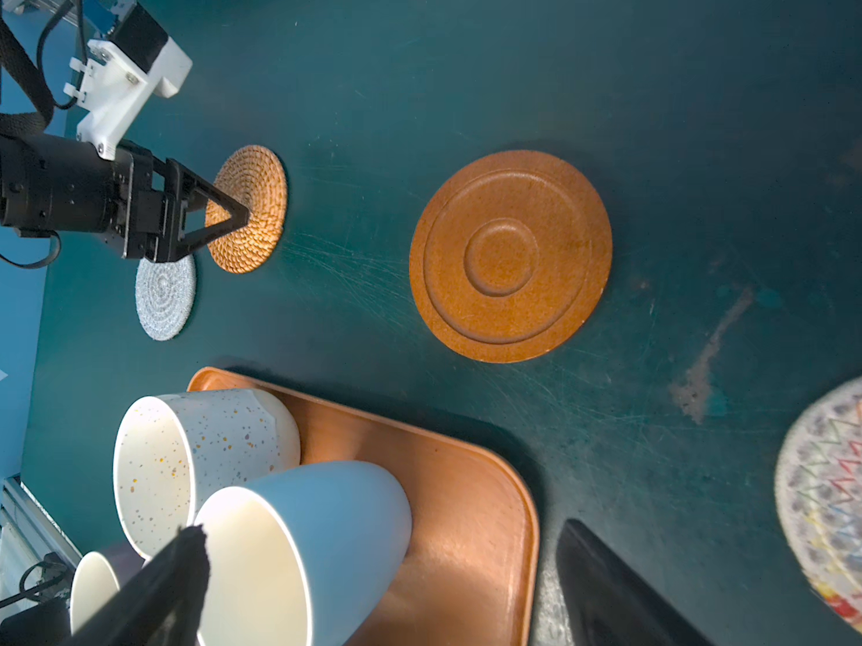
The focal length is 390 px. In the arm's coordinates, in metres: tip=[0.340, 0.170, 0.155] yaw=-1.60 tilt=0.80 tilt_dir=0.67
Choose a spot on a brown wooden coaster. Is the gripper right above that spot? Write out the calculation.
Brown wooden coaster: pixel (512, 238)
Spot straight below the gripper: (513, 447)
Gap right in the picture: about 0.006 m
Gap up in the picture: about 0.107 m
Picture right, in the arm's axes = (cos(yaw), sin(yaw)) = (cos(-1.60), sin(-1.60)) = (-0.029, -1.000)
Picture up, in the arm's axes = (-sin(yaw), cos(yaw)) = (1.000, -0.029)
Move = gap right * picture right + gap up * picture up = 0.006 * (-0.029, -1.000) + 0.107 * (1.000, -0.029) = (0.107, -0.009) m
Target = tip + move = (0.340, 0.170) + (0.107, -0.009) = (0.447, 0.161) m
Length of the move = sqrt(0.107^2 + (-0.009)^2) = 0.107 m
Lined up (within 0.02 m)? 0.107 >= 0.02, so no
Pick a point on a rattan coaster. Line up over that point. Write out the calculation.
Rattan coaster: pixel (252, 175)
Spot straight below the gripper: (513, 447)
Gap right in the picture: about -0.214 m
Gap up in the picture: about 0.199 m
Picture right, in the arm's axes = (cos(yaw), sin(yaw)) = (cos(-1.60), sin(-1.60)) = (-0.029, -1.000)
Picture up, in the arm's axes = (-sin(yaw), cos(yaw)) = (1.000, -0.029)
Move = gap right * picture right + gap up * picture up = -0.214 * (-0.029, -1.000) + 0.199 * (1.000, -0.029) = (0.205, 0.208) m
Target = tip + move = (0.340, 0.170) + (0.205, 0.208) = (0.545, 0.378) m
Length of the move = sqrt(0.205^2 + 0.208^2) = 0.292 m
Lined up before the move (within 0.02 m)? 0.292 >= 0.02, so no
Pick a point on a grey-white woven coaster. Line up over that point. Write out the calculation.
Grey-white woven coaster: pixel (167, 282)
Spot straight below the gripper: (513, 447)
Gap right in the picture: about -0.340 m
Gap up in the picture: about 0.124 m
Picture right, in the arm's axes = (cos(yaw), sin(yaw)) = (cos(-1.60), sin(-1.60)) = (-0.029, -1.000)
Picture up, in the arm's axes = (-sin(yaw), cos(yaw)) = (1.000, -0.029)
Move = gap right * picture right + gap up * picture up = -0.340 * (-0.029, -1.000) + 0.124 * (1.000, -0.029) = (0.134, 0.336) m
Target = tip + move = (0.340, 0.170) + (0.134, 0.336) = (0.474, 0.506) m
Length of the move = sqrt(0.134^2 + 0.336^2) = 0.362 m
Lined up before the move (within 0.02 m)? 0.362 >= 0.02, so no
